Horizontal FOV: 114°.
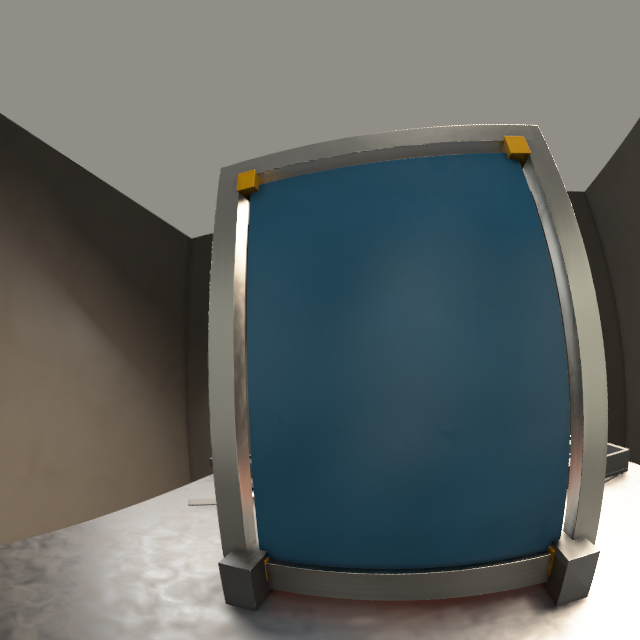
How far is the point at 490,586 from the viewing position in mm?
393

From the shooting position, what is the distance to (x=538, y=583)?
364mm

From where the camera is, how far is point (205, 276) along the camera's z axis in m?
3.595

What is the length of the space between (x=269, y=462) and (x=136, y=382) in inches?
106.61

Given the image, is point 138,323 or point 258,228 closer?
point 258,228

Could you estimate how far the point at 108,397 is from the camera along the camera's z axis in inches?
91.35

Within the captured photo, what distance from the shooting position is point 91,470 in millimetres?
1969

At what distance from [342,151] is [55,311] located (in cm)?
242.8

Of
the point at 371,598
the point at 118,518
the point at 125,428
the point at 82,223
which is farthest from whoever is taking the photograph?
the point at 125,428

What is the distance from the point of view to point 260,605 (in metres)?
0.450

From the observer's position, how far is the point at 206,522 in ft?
2.807

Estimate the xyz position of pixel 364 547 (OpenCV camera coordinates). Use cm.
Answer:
(8.2, 41.8, 48.7)

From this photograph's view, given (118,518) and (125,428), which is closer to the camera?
(118,518)

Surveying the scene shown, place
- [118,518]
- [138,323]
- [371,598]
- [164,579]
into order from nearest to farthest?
[371,598]
[164,579]
[118,518]
[138,323]

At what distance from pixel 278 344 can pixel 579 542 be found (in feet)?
2.311

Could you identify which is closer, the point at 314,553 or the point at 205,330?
the point at 314,553

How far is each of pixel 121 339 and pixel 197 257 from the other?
1495 millimetres

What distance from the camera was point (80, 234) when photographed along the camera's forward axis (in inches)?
83.48

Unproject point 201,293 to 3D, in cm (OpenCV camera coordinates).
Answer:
(-137.6, -30.8, 356.7)

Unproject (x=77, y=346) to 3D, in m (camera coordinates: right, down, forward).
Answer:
(-1.936, 0.212, 2.065)

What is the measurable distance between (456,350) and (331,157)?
46.3 centimetres

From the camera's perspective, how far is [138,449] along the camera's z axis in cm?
255.1

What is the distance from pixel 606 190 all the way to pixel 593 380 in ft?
10.914
